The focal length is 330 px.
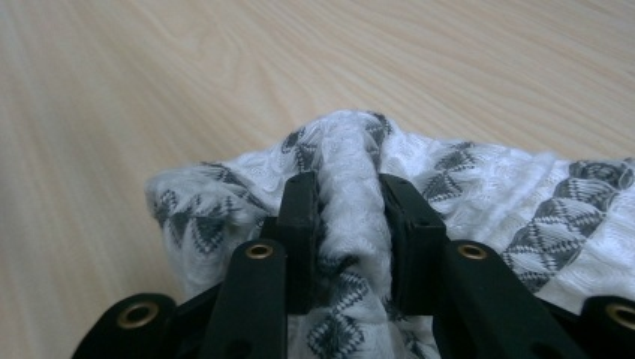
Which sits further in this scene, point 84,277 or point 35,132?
point 35,132

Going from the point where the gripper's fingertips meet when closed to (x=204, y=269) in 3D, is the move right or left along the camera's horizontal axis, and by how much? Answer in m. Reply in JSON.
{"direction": "left", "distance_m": 0.038}

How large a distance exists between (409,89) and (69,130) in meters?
0.19

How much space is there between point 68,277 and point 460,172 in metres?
0.15

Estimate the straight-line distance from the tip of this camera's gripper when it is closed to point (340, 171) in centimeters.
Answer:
3.0

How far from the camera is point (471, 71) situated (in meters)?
0.20

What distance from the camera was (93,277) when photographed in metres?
0.13

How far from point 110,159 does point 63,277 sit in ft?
0.20

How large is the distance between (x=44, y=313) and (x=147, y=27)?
19.0 centimetres

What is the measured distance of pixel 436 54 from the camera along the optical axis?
0.21m

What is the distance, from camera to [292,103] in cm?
18.4

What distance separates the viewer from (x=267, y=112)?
18.0 cm

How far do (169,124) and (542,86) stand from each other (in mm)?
214

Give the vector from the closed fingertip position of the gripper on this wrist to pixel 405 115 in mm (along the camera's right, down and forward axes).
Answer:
(39, -41, 65)

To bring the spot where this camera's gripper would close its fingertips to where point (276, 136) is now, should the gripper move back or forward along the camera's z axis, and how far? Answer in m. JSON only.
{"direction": "forward", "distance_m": 0.058}

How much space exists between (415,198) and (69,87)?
217mm

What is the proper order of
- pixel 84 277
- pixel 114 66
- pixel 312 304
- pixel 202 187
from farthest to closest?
1. pixel 114 66
2. pixel 84 277
3. pixel 202 187
4. pixel 312 304

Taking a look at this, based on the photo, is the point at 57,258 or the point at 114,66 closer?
the point at 57,258

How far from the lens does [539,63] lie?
0.659 ft

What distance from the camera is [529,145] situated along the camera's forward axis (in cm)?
16.5

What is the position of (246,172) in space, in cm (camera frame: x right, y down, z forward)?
(-2.2, -0.2, 10.3)

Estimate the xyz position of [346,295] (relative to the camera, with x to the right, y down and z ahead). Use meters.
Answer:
(0.006, 0.022, 0.062)

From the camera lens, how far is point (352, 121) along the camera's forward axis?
0.308 ft

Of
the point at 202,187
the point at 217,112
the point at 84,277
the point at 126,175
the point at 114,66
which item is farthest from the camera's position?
the point at 114,66

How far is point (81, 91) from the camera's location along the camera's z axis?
0.19 metres

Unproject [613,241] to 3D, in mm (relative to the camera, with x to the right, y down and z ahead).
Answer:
(69, 15, 76)

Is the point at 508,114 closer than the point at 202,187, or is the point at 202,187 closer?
the point at 202,187
